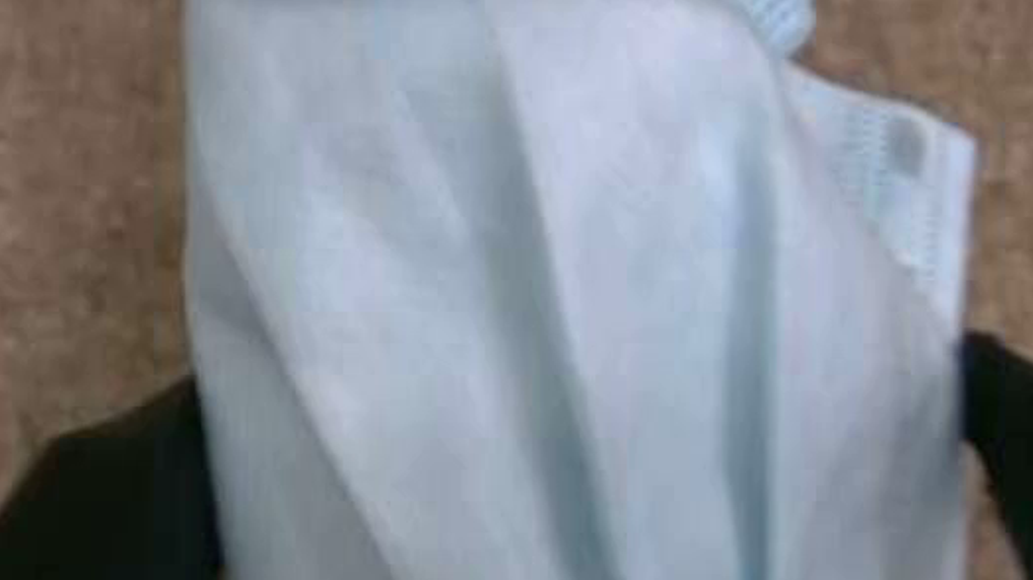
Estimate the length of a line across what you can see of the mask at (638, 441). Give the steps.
Physical size ≈ 8.8 cm
Edge pixels: (210, 444), (958, 439)
Apparent size = √((958 - 210)² + (444 - 439)²) = 748 px
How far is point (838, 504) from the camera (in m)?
0.11
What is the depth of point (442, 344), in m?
0.10
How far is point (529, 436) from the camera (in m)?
0.10
